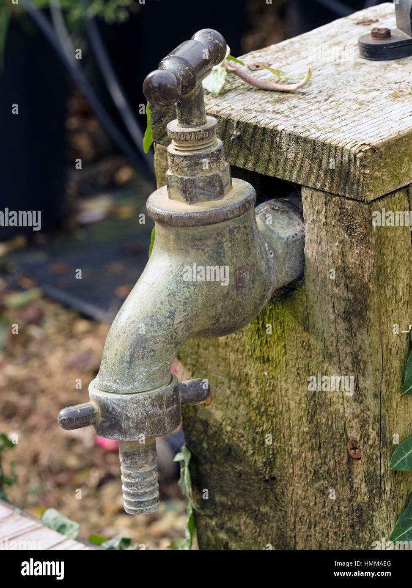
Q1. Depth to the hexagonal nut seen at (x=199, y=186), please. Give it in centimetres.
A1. 42.9 cm

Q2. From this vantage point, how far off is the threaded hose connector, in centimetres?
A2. 43.7 cm

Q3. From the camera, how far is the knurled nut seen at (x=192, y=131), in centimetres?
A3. 42.0 cm

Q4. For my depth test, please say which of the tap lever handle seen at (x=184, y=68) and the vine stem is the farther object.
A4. the vine stem

